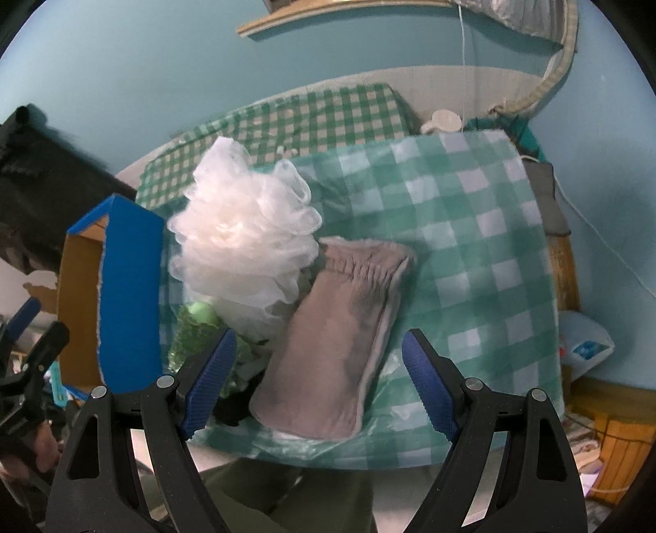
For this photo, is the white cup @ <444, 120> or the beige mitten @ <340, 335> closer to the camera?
beige mitten
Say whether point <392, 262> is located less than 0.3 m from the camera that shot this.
yes
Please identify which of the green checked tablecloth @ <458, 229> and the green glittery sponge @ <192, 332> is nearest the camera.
green glittery sponge
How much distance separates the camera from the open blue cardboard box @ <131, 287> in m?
0.286
